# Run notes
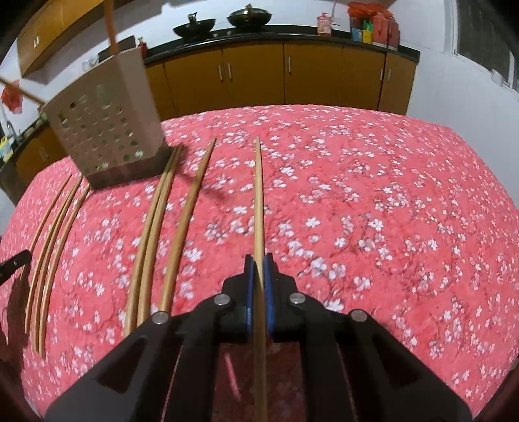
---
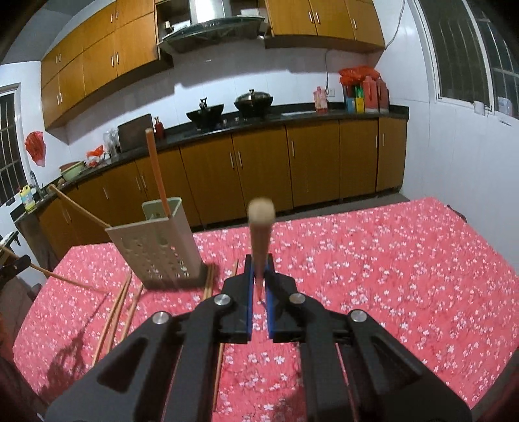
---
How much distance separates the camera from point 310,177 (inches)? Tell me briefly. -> It's roughly 57.9 inches from the lens.
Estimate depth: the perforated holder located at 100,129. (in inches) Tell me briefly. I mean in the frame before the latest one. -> That's 5.7 inches.
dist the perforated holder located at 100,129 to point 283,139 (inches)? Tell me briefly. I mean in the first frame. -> Around 8.4 inches.
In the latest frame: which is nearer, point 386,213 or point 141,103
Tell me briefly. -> Should be point 386,213.
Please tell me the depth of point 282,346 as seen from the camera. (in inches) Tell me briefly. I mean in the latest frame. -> 8.1 inches.
